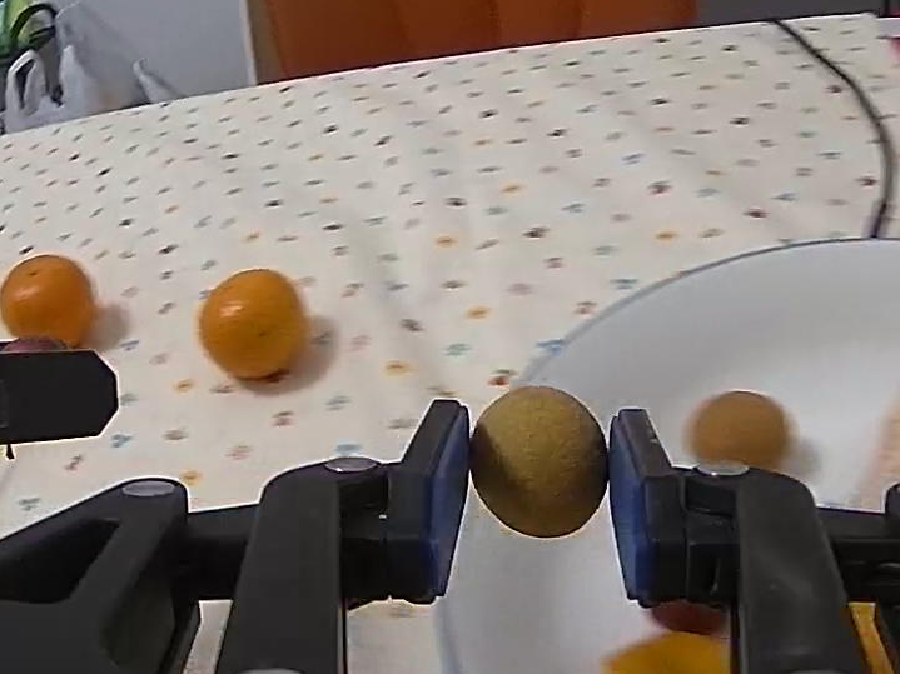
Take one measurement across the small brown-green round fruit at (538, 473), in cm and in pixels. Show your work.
Real size ~ 2.1 cm
Endpoints: (538, 388), (538, 537)
Apparent size = 537 - 388 = 149 px
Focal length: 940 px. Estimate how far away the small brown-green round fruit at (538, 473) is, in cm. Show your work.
Depth = focal length * real size / apparent size = 940 * 2.1 / 149 = 13.2 cm
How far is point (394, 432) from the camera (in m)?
0.287
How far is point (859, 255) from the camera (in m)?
0.273
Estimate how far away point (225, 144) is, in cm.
51.0
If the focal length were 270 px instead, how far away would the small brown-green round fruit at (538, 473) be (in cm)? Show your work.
Depth = focal length * real size / apparent size = 270 * 2.1 / 149 = 3.8 cm
